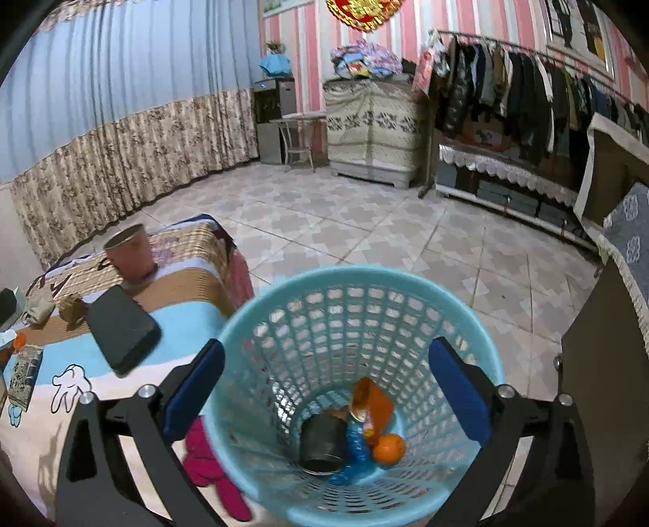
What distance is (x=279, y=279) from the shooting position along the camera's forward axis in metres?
1.044

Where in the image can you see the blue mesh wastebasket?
(284,316)

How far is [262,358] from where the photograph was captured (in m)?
0.244

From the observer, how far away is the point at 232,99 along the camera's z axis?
2.208 m

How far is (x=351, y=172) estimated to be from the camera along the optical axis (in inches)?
79.41

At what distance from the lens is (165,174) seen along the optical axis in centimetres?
203.8

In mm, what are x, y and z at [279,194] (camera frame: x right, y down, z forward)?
(-350, -544, 1830)

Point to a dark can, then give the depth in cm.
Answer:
(323, 444), 24.8 cm

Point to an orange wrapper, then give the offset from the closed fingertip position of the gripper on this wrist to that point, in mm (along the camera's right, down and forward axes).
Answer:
(375, 408), offset (71, 165, 180)

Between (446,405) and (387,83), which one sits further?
(387,83)

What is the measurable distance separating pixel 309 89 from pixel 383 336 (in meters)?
2.776

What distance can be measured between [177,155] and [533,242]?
3.177 m

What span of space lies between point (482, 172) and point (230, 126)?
255.8 cm

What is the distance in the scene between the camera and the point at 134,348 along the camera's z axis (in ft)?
0.629

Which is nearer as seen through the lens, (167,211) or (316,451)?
(316,451)

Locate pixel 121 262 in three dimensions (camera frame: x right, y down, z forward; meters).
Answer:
(-0.287, -0.005, 0.264)

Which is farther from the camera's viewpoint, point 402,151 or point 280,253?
point 402,151

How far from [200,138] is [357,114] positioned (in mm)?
1668

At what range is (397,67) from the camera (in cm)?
136.6

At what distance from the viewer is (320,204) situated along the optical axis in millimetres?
1636
